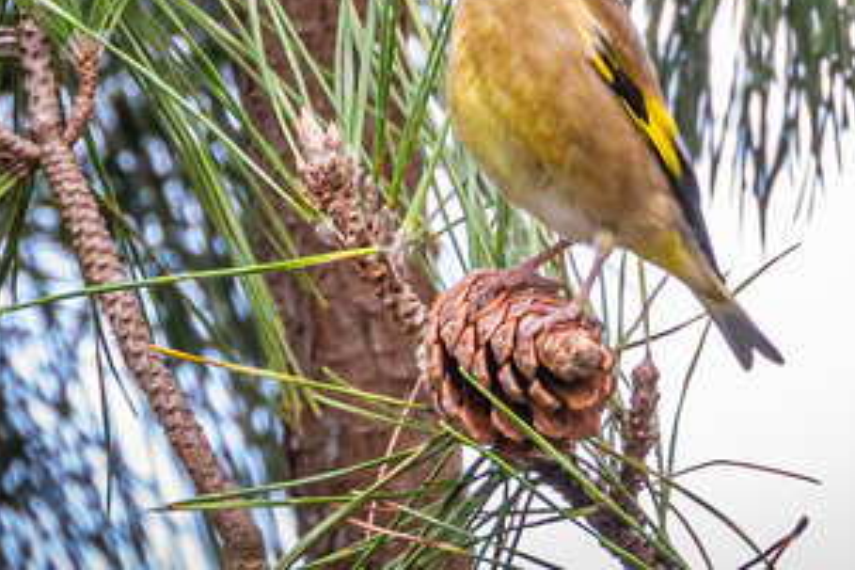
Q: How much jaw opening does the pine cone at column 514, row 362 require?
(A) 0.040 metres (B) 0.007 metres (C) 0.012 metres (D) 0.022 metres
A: (A) 0.040 metres
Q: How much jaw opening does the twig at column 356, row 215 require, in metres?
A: 0.015 metres.
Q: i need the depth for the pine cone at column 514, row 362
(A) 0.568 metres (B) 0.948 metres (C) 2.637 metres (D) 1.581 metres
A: (A) 0.568 metres
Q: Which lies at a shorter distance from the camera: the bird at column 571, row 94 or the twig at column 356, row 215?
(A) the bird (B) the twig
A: (B) the twig
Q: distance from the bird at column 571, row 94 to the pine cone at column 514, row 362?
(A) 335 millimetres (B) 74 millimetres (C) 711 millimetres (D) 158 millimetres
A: (D) 158 millimetres
